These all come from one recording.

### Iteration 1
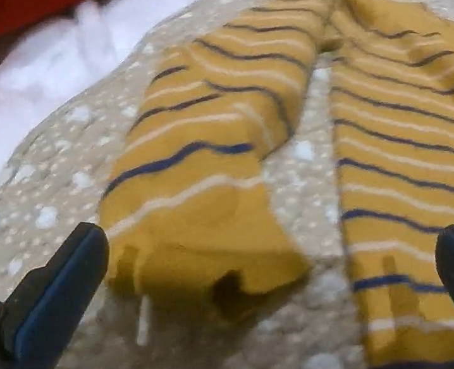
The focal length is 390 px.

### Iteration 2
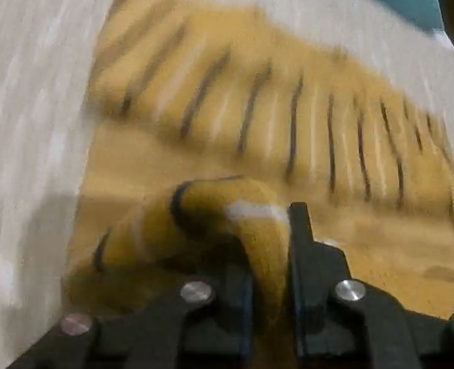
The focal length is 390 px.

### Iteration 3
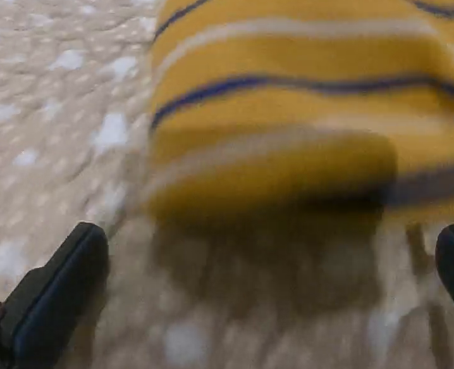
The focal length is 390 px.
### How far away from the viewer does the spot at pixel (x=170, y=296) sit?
12.3 centimetres.

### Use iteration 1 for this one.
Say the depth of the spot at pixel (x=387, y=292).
15.5 centimetres.

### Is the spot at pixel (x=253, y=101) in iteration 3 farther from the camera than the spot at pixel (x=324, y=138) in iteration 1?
No.

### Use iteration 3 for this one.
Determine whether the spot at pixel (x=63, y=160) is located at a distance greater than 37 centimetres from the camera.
No.

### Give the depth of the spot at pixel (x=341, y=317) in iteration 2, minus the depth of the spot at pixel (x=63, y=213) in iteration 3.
-5.6 centimetres.

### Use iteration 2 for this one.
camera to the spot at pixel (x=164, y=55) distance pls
31.1 centimetres.

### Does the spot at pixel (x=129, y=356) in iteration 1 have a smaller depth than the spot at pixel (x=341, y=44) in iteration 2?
Yes.

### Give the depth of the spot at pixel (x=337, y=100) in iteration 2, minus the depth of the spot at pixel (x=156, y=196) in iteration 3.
25.6 centimetres.

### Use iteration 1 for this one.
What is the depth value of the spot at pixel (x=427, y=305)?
15.3 centimetres.

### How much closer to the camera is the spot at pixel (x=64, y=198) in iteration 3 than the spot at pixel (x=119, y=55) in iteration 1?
14.9 centimetres.

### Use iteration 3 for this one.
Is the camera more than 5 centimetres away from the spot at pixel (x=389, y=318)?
Yes.

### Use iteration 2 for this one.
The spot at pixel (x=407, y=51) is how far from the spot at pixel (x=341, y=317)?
69.0 centimetres.

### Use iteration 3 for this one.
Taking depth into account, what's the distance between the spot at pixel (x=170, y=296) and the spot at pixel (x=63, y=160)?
6.9 centimetres.

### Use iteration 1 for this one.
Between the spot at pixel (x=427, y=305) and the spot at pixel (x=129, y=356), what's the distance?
12.8 centimetres.

